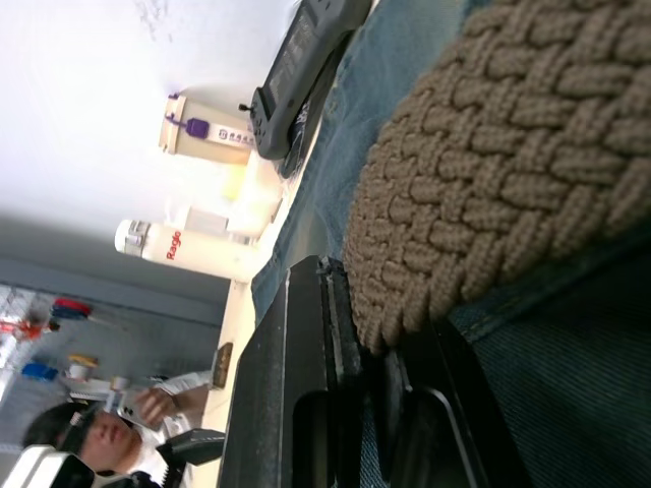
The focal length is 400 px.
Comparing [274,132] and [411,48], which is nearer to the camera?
[411,48]

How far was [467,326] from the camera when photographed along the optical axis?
10.5 centimetres

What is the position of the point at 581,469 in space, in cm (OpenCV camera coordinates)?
(4.9, 4.4, 7.5)

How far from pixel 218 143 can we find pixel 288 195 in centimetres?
15.2

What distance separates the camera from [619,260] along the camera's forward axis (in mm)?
81

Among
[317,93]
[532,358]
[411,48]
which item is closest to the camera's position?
[532,358]

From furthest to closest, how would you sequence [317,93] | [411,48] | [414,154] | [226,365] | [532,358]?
[226,365], [317,93], [411,48], [532,358], [414,154]

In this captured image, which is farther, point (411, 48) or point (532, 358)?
point (411, 48)

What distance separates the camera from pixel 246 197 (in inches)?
24.70

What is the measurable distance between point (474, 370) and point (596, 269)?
0.143 ft

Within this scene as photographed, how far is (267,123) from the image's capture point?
0.50m

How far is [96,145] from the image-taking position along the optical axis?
2.628 ft

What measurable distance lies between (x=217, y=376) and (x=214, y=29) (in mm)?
596

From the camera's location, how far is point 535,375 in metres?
0.09

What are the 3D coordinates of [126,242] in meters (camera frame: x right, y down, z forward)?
(-0.327, 0.004, 0.646)

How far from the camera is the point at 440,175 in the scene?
57 millimetres

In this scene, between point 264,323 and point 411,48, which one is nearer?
point 264,323

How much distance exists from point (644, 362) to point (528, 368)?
0.02 metres

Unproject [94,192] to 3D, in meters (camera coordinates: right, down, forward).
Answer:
(-0.526, -0.108, 0.890)

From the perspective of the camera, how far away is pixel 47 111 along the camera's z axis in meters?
0.76

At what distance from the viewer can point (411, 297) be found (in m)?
0.06

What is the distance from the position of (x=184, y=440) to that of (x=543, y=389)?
0.961 feet
